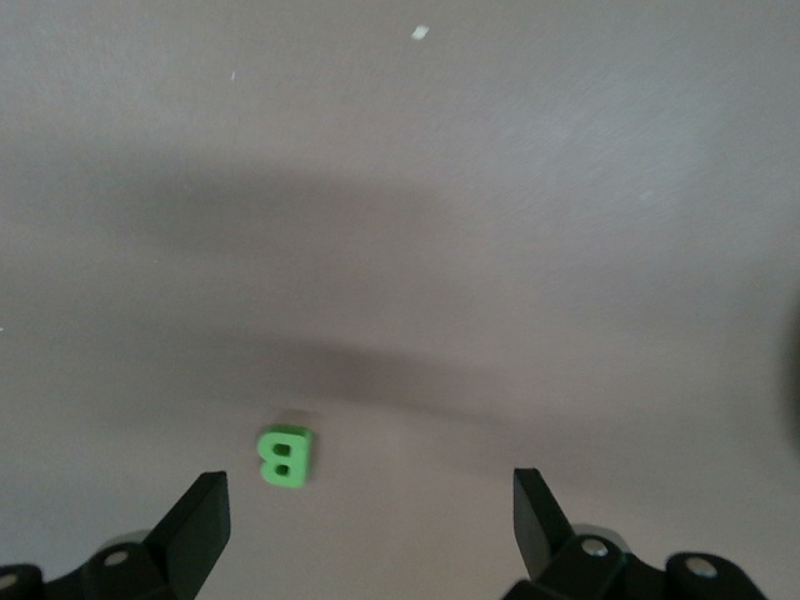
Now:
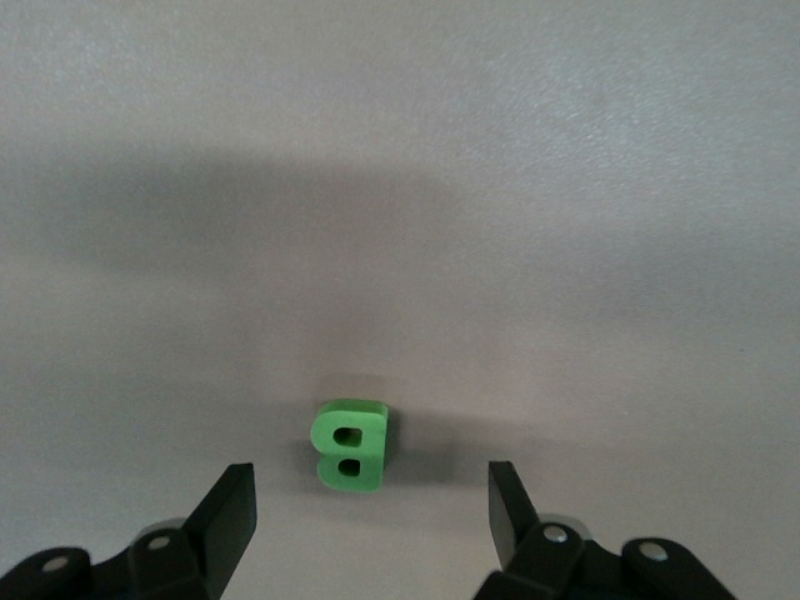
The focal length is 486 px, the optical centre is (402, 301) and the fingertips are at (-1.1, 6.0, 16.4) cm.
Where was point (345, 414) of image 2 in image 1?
[281, 435]
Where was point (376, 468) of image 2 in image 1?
[301, 471]
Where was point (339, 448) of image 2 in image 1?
[277, 457]
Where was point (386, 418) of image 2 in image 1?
[310, 438]
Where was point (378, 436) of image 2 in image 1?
[303, 451]
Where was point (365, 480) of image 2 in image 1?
[293, 479]
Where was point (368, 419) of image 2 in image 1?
[296, 439]
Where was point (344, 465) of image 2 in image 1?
[279, 468]
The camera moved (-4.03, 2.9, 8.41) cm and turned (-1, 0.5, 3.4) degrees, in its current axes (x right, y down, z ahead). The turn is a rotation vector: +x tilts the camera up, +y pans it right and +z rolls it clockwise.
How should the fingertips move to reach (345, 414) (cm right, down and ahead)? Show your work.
In image 1: (281, 435)
Lens distortion: small
Without the rotation = (281, 435) rotated by (1, -0.5, -3.4) degrees = (285, 433)
Parallax in x = 285 - 345 = -60 px
Pixels from centre = 285 - 402 = -117 px
Depth = (focal length * move right - pixels from centre * move ahead) / parallax = (486 * (-4.03) - (-117) * 8.41) / (-60) = (-1958.58 - (-983.97)) / (-60) = -974.61 / (-60) = 16.2 cm
Right of the camera = (x - centre x) * depth / focal length = (345 - 402) * 16.2 / 486 = -1.9 cm
Down from the camera = (y - centre y) * depth / focal length = (414 - 301) * 16.2 / 486 = 3.8 cm
Offset = (right, down, depth) - fingertips = (-1.9, 3.8, 16.2) - (-1.1, 6.0, 16.4) = (-0.8, -2.2, -0.2) cm
Is that point where the fingertips would close? no
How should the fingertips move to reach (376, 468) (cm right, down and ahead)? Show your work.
In image 1: (301, 471)
Lens distortion: small
Without the rotation = (301, 471) rotated by (1, -0.5, -3.4) degrees = (307, 468)
Parallax in x = 307 - 376 = -69 px
Pixels from centre = 307 - 402 = -95 px
Depth = (focal length * move right - pixels from centre * move ahead) / parallax = (486 * (-4.03) - (-95) * 8.41) / (-69) = (-1958.58 - (-798.95)) / (-69) = -1159.63 / (-69) = 16.8 cm
Right of the camera = (x - centre x) * depth / focal length = (376 - 402) * 16.8 / 486 = -0.9 cm
Down from the camera = (y - centre y) * depth / focal length = (468 - 301) * 16.8 / 486 = 5.8 cm
Offset = (right, down, depth) - fingertips = (-0.9, 5.8, 16.8) - (-1.1, 6.0, 16.4) = (0.2, -0.2, 0.4) cm
Is that point where the fingertips would close? yes
